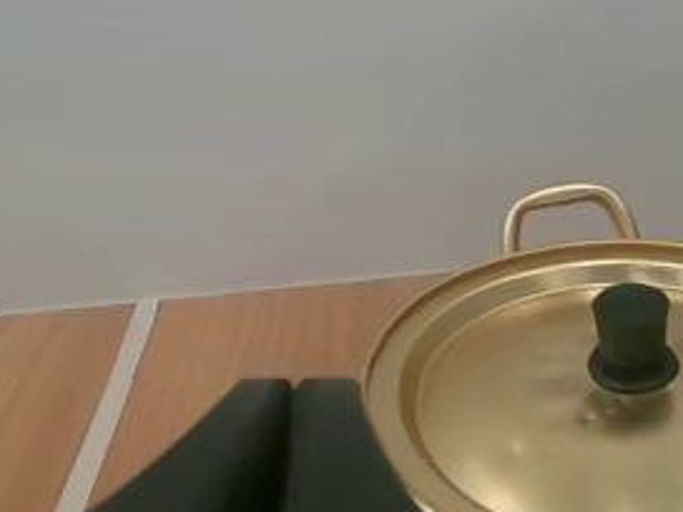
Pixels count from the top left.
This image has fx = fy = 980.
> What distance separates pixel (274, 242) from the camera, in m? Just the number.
0.522
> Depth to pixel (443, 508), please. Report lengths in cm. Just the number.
27.0
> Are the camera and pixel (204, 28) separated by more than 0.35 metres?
yes
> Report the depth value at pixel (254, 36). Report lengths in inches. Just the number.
18.4
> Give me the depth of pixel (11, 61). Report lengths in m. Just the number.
0.480
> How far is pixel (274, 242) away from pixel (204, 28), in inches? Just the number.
4.7
